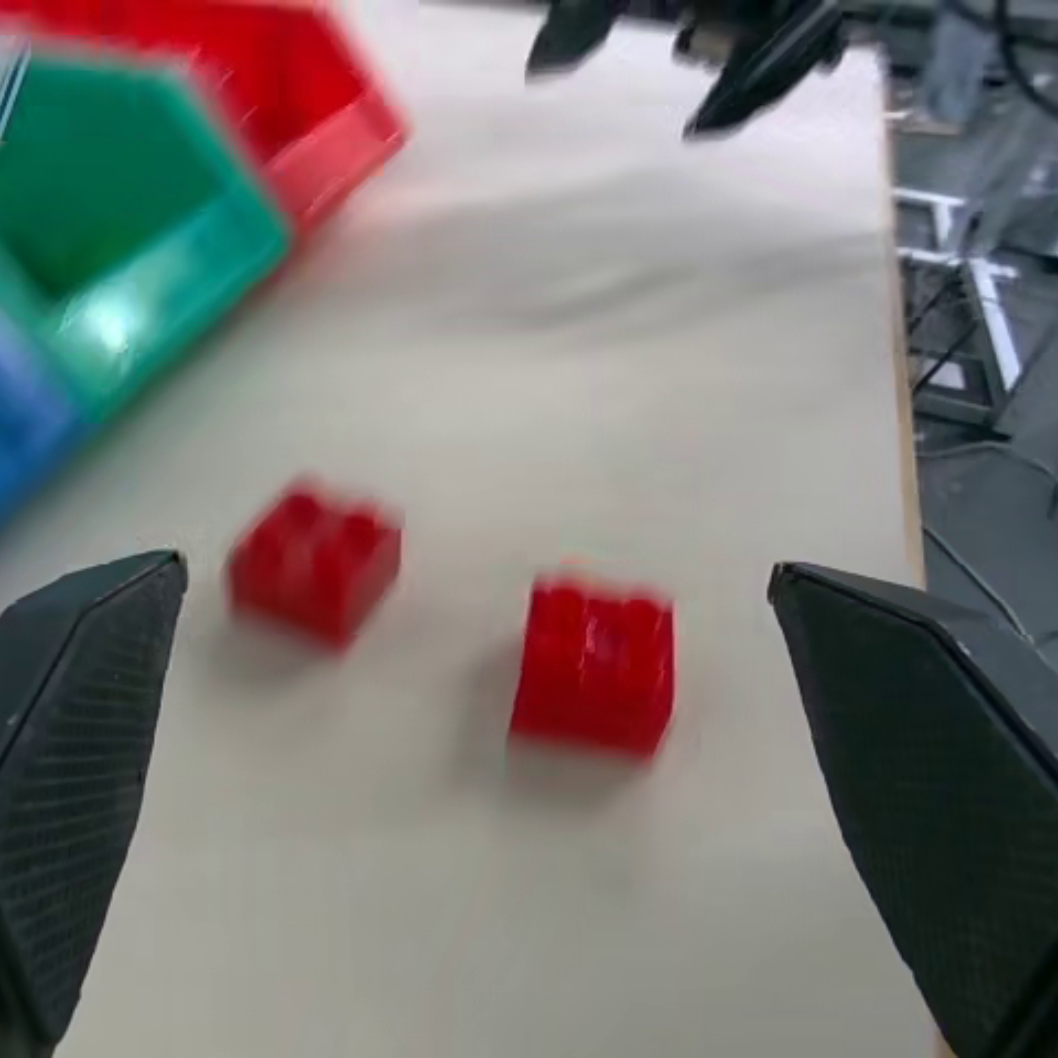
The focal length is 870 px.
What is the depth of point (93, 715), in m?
0.074
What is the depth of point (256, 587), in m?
0.208
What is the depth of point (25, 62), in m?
0.282
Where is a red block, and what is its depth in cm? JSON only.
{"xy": [314, 567], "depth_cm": 20.0}
